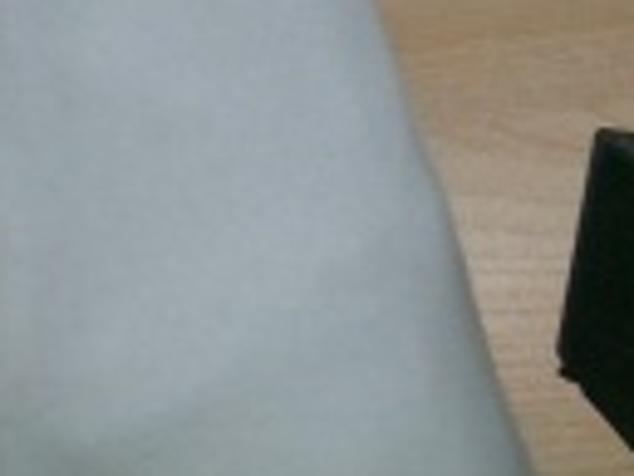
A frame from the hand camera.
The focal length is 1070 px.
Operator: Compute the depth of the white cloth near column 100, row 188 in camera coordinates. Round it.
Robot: Around 9 cm
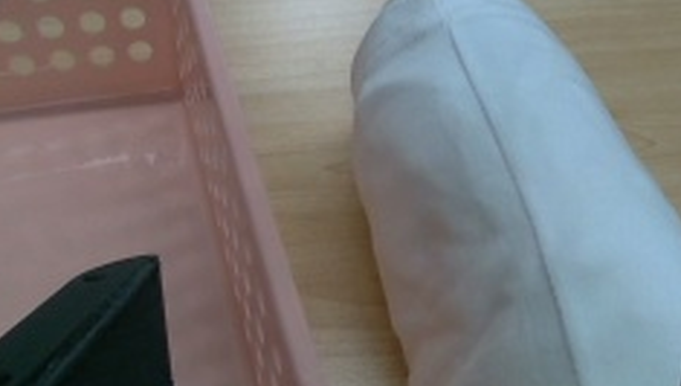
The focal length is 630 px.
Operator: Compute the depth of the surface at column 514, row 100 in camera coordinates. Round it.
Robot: Around 18 cm
